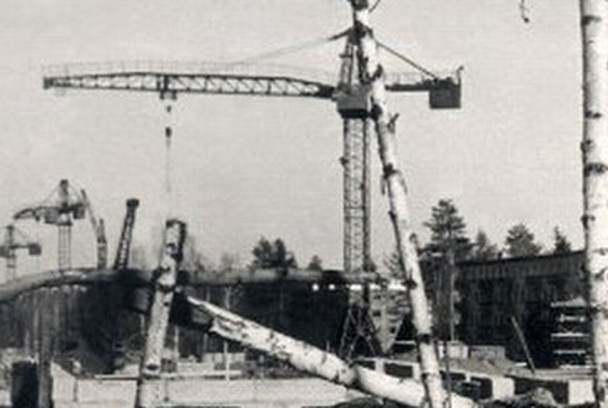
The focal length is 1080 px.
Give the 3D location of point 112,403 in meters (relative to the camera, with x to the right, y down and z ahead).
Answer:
(-3.59, 3.75, 19.98)

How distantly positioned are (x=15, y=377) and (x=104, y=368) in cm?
798

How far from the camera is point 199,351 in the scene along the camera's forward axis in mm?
38711

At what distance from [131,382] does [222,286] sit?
15147mm

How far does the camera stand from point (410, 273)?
5495mm

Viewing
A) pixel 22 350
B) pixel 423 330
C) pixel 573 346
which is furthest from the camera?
pixel 22 350

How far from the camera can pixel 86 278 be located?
5.79 meters

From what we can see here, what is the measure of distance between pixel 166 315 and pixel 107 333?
43.2ft

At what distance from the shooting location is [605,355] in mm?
4599

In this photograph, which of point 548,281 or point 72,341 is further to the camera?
point 548,281

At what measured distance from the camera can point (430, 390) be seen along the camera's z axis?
5.32 meters

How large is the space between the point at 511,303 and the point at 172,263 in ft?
177

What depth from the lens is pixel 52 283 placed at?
5729 mm

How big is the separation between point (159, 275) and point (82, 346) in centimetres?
1995

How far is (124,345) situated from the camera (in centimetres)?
2481

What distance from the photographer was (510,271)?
63.3m

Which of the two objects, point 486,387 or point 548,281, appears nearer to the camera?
point 486,387

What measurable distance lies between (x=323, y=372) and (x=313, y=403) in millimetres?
17306

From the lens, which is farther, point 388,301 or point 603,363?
point 388,301

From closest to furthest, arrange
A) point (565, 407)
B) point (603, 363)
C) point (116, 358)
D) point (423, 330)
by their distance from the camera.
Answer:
point (603, 363), point (423, 330), point (565, 407), point (116, 358)

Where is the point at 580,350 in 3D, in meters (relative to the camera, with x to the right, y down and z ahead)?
(7.48, 3.98, 29.79)

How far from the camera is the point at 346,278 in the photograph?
617 centimetres

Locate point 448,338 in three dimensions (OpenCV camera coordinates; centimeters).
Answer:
(70, 66, 529)
